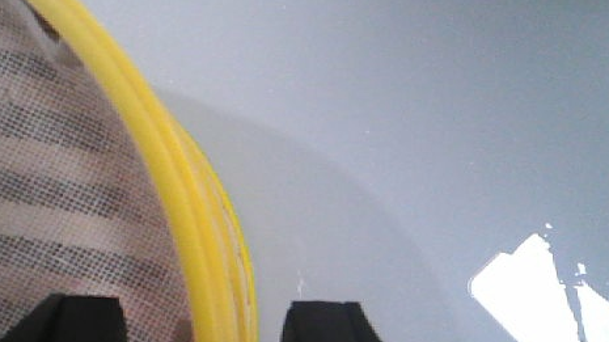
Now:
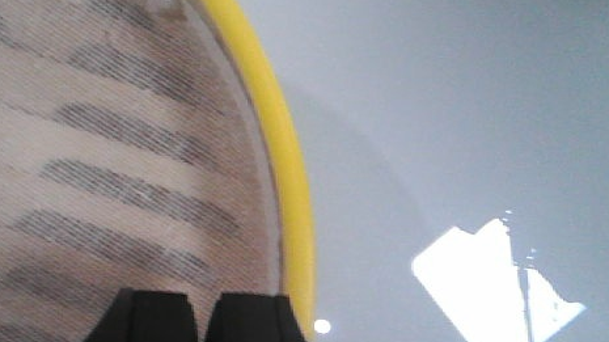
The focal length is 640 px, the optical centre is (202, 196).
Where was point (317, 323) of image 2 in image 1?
out of view
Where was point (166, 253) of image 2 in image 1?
hidden
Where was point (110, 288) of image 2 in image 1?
out of view
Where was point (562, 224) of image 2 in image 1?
out of view
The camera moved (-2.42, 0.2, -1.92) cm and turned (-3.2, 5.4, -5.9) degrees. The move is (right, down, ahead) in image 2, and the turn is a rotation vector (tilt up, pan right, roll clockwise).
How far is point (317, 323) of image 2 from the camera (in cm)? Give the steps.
In image 1: out of view, so can't triangulate
Estimated depth ≈ 26.1 cm
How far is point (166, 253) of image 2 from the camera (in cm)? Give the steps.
In image 1: hidden, so can't triangulate
Estimated depth ≈ 18.5 cm
